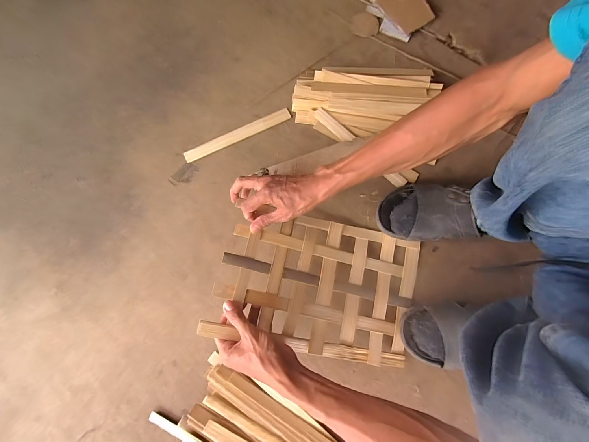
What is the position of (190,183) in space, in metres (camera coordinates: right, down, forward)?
(-0.203, -0.073, 0.546)

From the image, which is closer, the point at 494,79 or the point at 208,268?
the point at 494,79

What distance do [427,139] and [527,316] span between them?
28.2cm

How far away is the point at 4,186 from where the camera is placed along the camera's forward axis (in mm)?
544

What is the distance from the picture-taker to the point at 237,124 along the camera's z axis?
572 millimetres

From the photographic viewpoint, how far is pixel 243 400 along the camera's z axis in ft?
1.513

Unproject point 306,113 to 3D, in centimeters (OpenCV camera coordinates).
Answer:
(2.4, -21.8, 56.8)

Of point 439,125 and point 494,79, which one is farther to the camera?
point 439,125

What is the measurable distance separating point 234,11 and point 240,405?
0.784 metres

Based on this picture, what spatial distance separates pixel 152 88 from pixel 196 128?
136mm

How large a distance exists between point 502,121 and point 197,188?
485 mm

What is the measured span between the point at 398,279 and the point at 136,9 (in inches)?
32.62

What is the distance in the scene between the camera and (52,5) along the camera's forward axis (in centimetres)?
67.4

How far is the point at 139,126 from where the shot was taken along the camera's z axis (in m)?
0.575

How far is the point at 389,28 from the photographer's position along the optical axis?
1.984 ft

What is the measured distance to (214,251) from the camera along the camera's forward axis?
0.522 m

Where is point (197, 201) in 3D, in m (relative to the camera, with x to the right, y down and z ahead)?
(-0.189, -0.038, 0.541)

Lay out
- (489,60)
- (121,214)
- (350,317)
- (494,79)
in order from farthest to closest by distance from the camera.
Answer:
(489,60)
(121,214)
(350,317)
(494,79)

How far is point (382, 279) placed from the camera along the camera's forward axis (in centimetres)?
51.5

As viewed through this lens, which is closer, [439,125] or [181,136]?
[439,125]

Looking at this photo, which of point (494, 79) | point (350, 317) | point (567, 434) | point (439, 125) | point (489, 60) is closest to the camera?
point (567, 434)

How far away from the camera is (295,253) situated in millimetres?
485

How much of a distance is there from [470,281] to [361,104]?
0.395 metres
